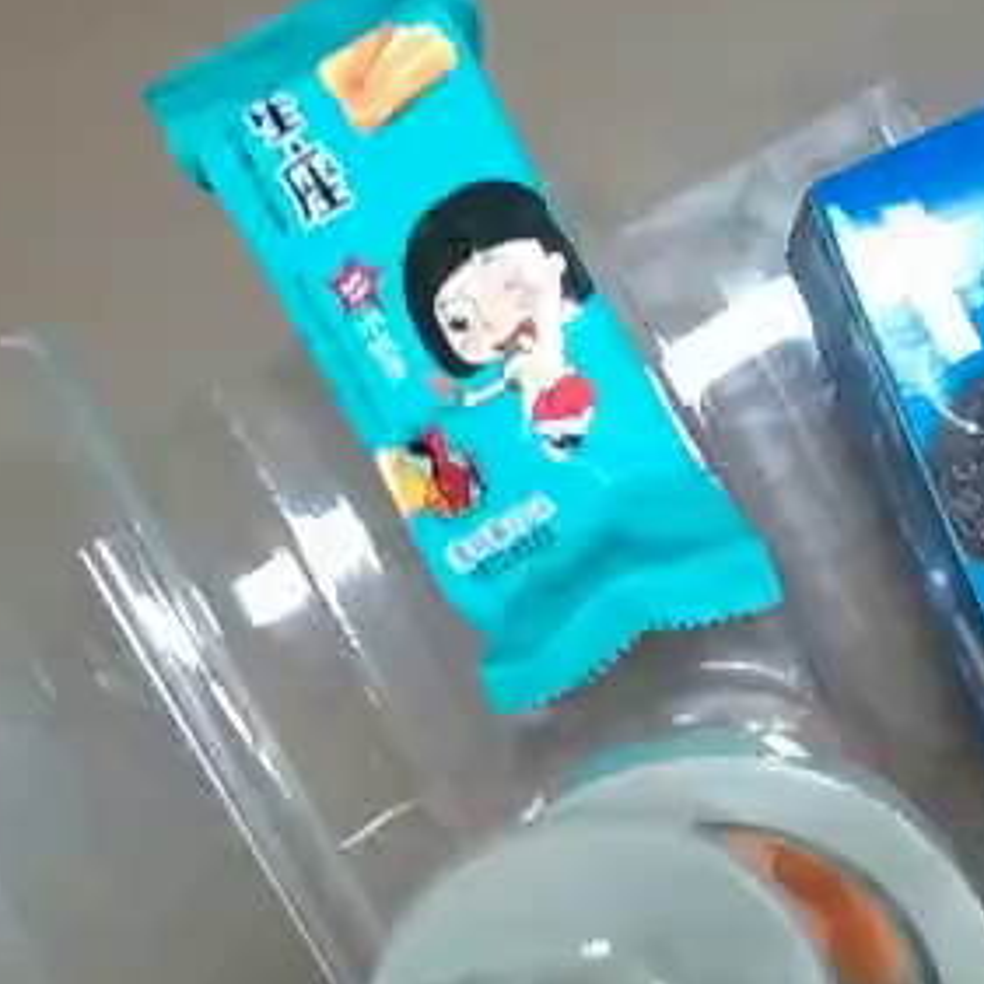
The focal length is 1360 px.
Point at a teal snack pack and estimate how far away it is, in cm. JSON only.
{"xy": [348, 131], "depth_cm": 21.8}
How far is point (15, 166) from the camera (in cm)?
34.0
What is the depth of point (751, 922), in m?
0.149
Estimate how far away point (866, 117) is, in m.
0.339
